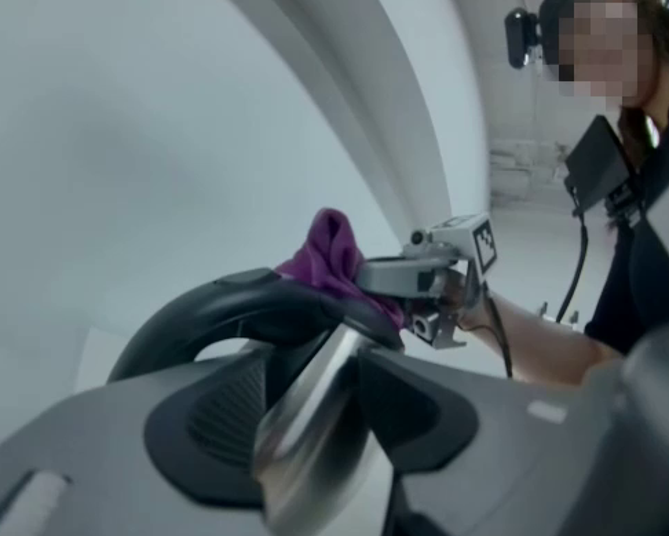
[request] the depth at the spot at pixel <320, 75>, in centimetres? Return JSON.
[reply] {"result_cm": 30.0}
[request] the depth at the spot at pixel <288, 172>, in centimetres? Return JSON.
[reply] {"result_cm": 32.7}
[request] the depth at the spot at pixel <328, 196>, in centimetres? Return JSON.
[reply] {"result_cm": 40.8}
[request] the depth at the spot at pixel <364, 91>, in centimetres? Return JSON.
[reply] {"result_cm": 36.1}
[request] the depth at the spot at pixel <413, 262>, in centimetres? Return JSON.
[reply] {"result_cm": 18.4}
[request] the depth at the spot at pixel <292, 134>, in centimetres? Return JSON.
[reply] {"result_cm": 30.8}
